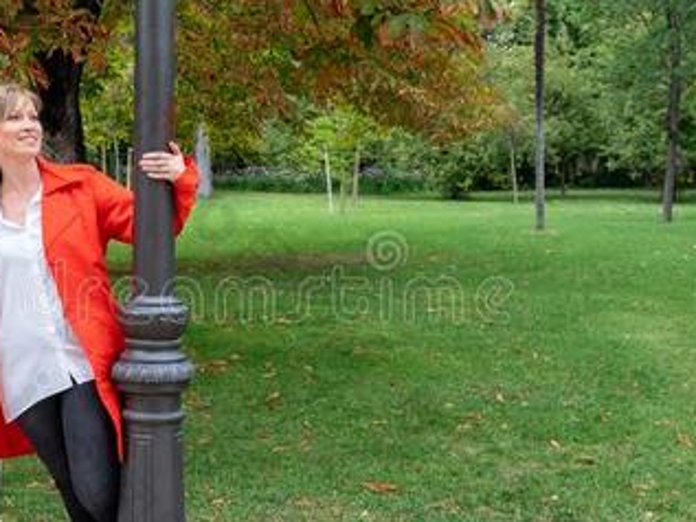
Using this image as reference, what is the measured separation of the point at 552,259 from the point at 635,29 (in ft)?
49.9

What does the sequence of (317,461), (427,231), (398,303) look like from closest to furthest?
(317,461), (398,303), (427,231)

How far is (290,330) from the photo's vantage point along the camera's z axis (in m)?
11.9

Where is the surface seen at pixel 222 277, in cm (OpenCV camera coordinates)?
(-168, 22, 1702)

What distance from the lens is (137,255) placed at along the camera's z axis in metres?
4.06

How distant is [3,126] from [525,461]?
4014mm

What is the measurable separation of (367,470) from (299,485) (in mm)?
511

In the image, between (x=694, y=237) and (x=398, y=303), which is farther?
(x=694, y=237)

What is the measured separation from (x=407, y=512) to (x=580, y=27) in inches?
1794

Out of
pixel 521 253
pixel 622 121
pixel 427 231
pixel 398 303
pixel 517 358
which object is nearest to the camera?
pixel 517 358

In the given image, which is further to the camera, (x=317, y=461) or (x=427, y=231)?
(x=427, y=231)

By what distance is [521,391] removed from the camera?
29.6ft

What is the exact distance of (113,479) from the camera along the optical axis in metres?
4.19

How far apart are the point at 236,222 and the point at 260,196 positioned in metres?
21.1

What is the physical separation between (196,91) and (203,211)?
1501cm

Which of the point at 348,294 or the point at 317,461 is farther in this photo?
the point at 348,294

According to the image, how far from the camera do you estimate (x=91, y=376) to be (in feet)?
13.5

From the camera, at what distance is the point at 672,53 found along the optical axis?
2971 centimetres

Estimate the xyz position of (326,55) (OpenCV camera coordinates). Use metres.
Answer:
(-0.16, -1.46, 9.07)

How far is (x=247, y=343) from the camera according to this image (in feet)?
36.5

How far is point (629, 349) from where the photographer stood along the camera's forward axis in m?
10.7

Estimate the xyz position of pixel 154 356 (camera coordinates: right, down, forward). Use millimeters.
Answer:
(-621, 307, 4071)

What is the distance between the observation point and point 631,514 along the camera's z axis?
20.1 feet
